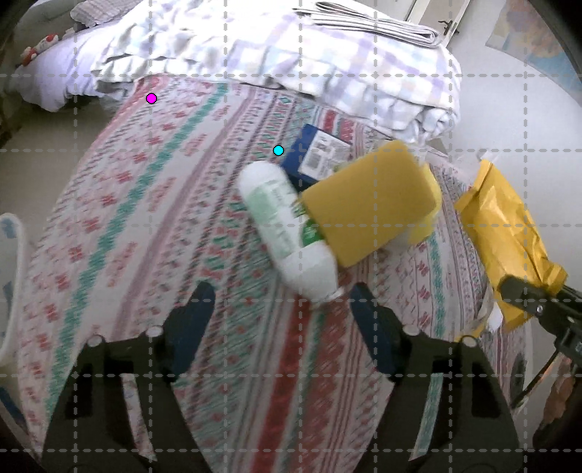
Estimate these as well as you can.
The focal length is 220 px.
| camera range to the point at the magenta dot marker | 237 millimeters. |
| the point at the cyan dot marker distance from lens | 231 millimeters. |
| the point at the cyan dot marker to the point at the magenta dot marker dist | 206 millimeters. |
